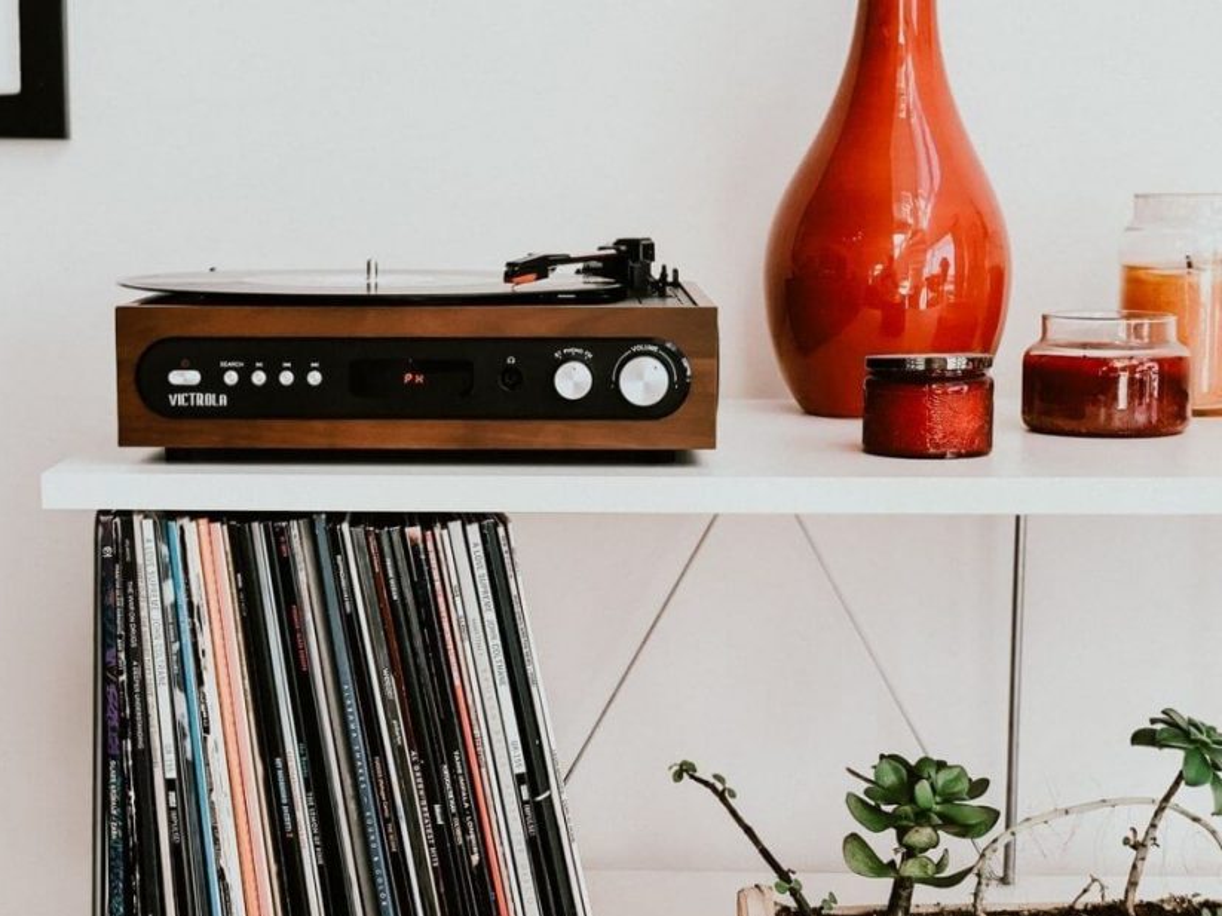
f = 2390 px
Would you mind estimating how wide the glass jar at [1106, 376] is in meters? 0.10m
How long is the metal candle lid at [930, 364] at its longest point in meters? 0.08m
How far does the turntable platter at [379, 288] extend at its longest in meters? 0.29m
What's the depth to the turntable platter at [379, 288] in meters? 1.40m
